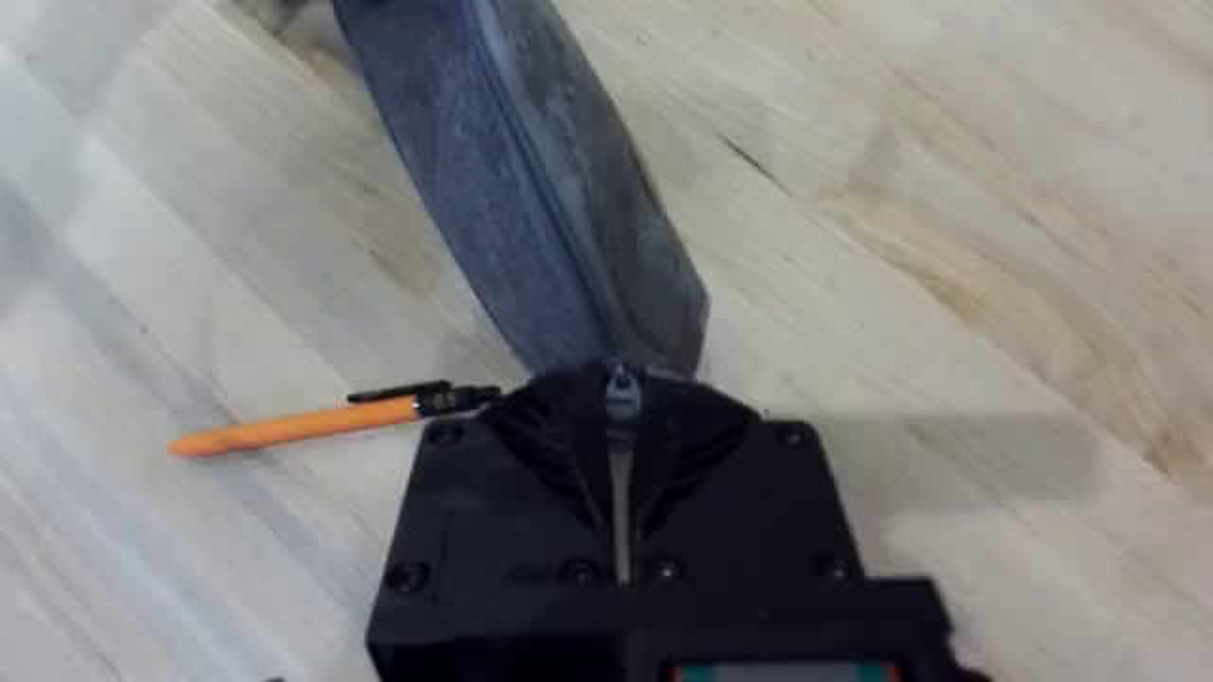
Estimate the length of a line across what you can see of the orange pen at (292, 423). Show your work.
Actual size ~ 14.4 cm
Edge pixels: (172, 444), (497, 388)
Apparent size = sqrt((497 - 172)**2 + (444 - 388)**2) = 330 px
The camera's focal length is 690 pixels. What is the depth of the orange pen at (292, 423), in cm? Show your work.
Depth = focal length * actual size / apparent size = 690 * 14.4 / 330 = 30.1 cm
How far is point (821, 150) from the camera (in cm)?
28.3
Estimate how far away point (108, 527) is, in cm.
30.2
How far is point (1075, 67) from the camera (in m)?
0.274
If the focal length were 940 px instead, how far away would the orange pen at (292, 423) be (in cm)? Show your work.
Depth = focal length * actual size / apparent size = 940 * 14.4 / 330 = 41.0 cm
